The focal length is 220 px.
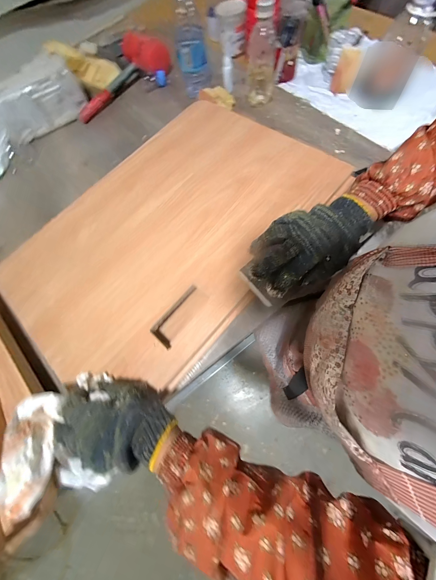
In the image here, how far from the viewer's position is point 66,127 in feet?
1.862

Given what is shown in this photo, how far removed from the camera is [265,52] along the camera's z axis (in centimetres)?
42.8

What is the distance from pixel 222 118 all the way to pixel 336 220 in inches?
13.93

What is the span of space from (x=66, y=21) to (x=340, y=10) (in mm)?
854

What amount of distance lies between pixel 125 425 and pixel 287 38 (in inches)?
33.63

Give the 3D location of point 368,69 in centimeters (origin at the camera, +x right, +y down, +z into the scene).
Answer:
(31.7, -46.6, 43.2)

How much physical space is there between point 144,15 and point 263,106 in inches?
26.55

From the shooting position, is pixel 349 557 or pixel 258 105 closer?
pixel 349 557

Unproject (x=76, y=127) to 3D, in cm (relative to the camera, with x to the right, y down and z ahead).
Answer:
(-38.4, -44.5, 56.8)

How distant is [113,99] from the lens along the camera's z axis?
23.13 inches

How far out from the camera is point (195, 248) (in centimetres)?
36.0

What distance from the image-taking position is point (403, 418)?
161 mm

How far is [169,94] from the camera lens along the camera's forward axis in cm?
56.7

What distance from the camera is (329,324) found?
0.242m

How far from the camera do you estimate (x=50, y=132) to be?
567 millimetres

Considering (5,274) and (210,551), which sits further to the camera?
(5,274)

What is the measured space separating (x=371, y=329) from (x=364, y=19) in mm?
939

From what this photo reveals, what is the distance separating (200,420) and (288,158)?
1.116 meters

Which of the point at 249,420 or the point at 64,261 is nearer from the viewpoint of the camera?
the point at 64,261

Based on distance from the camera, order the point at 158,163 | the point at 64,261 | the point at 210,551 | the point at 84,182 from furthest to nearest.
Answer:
the point at 84,182
the point at 158,163
the point at 64,261
the point at 210,551

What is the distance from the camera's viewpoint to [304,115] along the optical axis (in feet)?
1.616

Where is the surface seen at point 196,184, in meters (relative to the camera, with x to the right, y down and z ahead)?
(-0.042, -0.206, 0.408)

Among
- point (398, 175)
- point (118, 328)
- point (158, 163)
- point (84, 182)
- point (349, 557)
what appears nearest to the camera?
point (349, 557)
